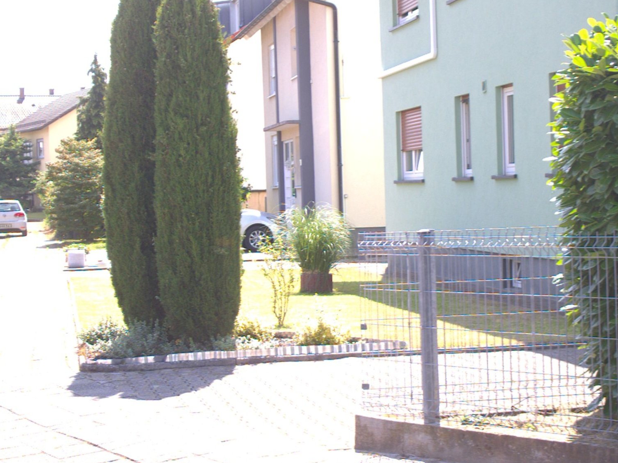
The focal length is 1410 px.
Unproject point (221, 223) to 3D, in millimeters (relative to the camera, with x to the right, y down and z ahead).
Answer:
(-759, -71, 12296)

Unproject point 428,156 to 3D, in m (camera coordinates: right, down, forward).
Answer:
(2.09, -1.32, 24.79)

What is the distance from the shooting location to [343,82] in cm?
3329

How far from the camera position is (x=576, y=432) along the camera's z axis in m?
7.72

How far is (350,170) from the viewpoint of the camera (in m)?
33.3

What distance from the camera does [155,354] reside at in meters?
12.5

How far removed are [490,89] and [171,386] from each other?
10616mm

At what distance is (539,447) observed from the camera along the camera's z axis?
7362mm

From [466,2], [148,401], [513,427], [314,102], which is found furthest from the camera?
[314,102]

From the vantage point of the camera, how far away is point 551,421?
814 centimetres

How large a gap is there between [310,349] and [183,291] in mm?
1228

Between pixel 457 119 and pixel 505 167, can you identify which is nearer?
pixel 505 167

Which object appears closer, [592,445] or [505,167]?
[592,445]

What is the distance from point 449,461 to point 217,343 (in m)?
5.03

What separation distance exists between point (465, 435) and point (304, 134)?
30455mm

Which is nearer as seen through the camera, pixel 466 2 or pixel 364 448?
pixel 364 448

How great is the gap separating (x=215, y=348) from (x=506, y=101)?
28.6ft

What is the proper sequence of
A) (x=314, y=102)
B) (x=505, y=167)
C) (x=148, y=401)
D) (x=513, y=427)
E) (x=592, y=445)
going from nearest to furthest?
(x=592, y=445)
(x=513, y=427)
(x=148, y=401)
(x=505, y=167)
(x=314, y=102)

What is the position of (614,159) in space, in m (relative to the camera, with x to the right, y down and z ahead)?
(1.58, -0.37, 7.29)

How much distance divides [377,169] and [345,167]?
751 millimetres

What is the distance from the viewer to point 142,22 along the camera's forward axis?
1293 centimetres

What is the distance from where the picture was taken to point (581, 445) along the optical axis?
7448 millimetres

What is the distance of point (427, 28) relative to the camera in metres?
24.1
